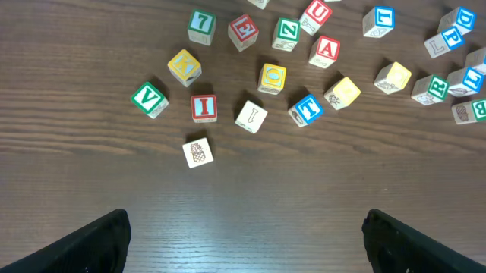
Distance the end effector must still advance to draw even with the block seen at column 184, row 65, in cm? 24.3 cm
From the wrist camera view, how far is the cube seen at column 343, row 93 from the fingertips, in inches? 11.2 in
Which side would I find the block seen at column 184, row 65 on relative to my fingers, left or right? left
